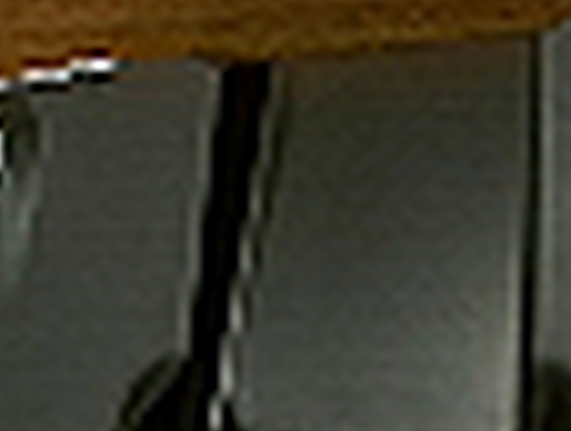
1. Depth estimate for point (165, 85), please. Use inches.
approximately 22.3 inches
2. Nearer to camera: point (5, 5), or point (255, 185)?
point (255, 185)
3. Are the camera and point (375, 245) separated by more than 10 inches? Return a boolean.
true
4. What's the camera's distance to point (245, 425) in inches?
approximately 20.0 inches
